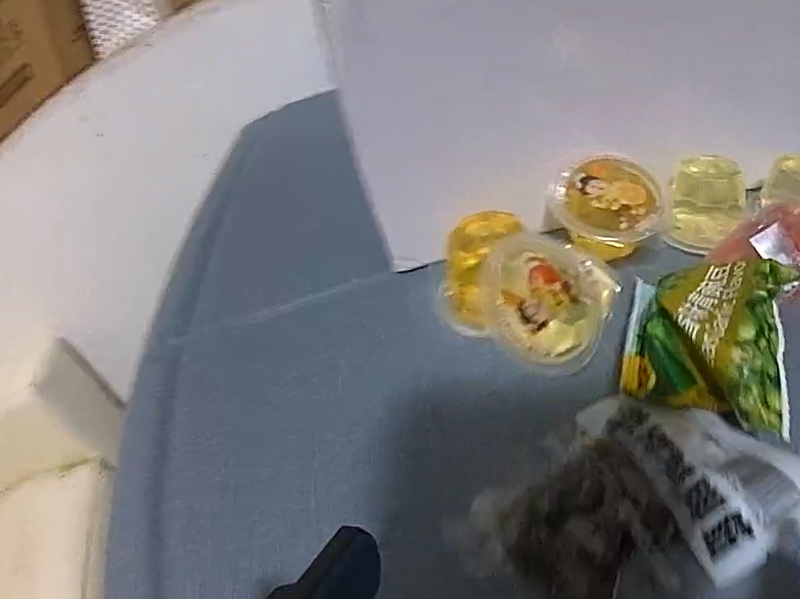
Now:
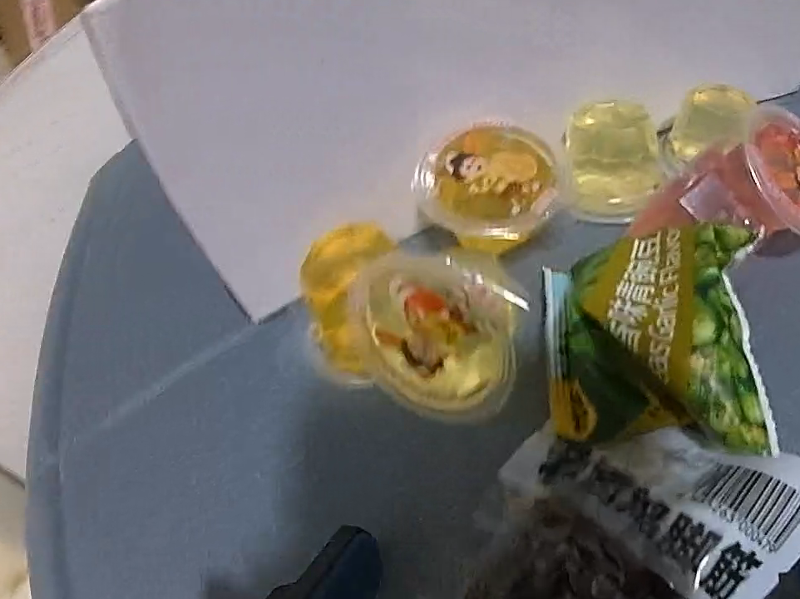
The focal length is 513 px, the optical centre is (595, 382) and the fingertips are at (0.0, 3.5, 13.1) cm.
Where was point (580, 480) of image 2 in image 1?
[635, 435]
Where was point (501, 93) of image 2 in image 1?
[624, 133]
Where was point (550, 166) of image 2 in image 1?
[655, 198]
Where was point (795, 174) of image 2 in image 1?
out of view
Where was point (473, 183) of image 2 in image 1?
[594, 199]
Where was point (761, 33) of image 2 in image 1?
out of view
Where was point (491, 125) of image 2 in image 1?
[616, 159]
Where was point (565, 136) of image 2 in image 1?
[673, 180]
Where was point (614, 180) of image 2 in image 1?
[706, 221]
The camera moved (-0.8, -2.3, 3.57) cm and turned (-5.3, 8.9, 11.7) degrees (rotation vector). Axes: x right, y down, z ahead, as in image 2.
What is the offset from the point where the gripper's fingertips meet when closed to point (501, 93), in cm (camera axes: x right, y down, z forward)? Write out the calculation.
Match in image 1: (624, 133)
Lens distortion: too large to triangulate
Depth ≈ 14.2 cm
Right of the camera ≈ -3.0 cm
Down from the camera ≈ -9.2 cm
Offset = (right, down, depth) - fingertips = (-3.0, -9.2, 14.2) - (0.0, 3.5, 13.1) = (-3.0, -12.7, 1.1) cm
Between the fingers? no
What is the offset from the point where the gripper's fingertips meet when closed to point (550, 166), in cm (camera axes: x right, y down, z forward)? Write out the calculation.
Match in image 1: (655, 198)
Lens distortion: small
With the camera's turn undone = (655, 198) rotated by (5.3, -8.9, -11.7) degrees = (531, 142)
Disparity in y = 142 - 166 = -24 px
Pixels from centre = 142 - 382 = -240 px
Depth = (focal length × move down - pixels from centre × move ahead) / disparity = (513 × (-2.3) - (-240) × 3.57) / (-24) = (-1179.9 - (-856.8)) / (-24) = -323.1 / (-24) = 13.5 cm
Right of the camera ≈ -1.3 cm
Down from the camera ≈ -6.1 cm
Offset = (right, down, depth) - fingertips = (-1.3, -6.1, 13.5) - (0.0, 3.5, 13.1) = (-1.3, -9.6, 0.4) cm
Between the fingers? no
